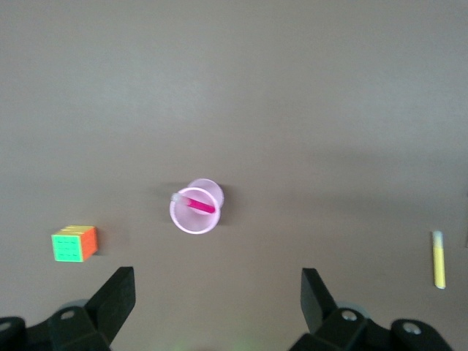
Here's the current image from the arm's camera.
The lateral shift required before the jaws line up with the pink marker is three inches to the left.
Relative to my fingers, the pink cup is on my left.
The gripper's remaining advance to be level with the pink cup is sixteen inches.
